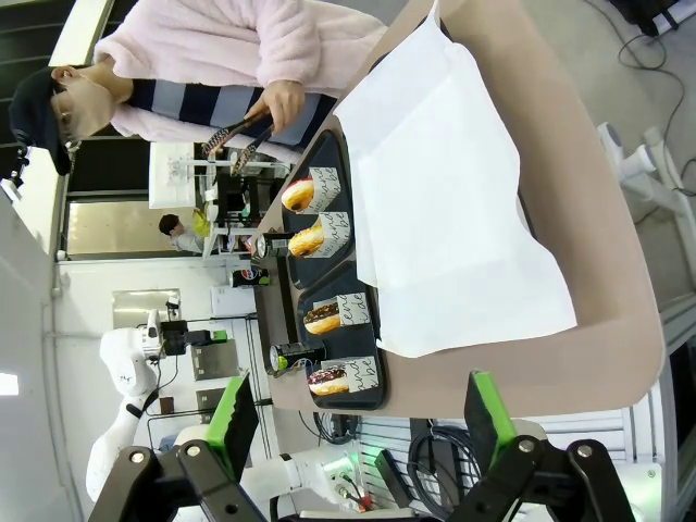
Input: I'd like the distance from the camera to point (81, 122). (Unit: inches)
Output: 24.2 in
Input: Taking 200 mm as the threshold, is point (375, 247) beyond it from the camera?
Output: yes
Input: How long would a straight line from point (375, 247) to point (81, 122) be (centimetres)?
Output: 61.5 cm
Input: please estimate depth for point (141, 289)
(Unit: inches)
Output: 133.6 in
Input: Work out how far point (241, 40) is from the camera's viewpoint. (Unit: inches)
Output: 24.7 in
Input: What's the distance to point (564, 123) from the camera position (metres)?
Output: 0.320 m
